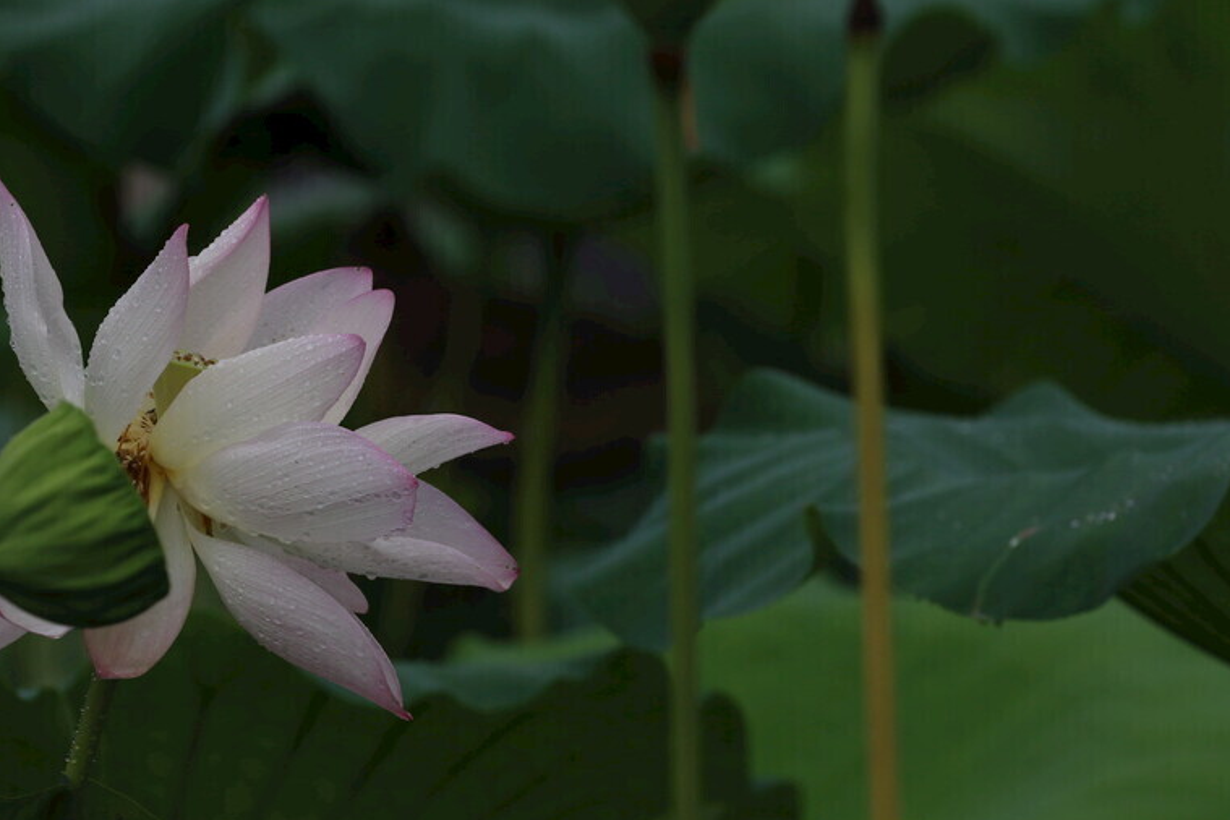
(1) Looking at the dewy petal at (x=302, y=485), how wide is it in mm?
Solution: 35 millimeters
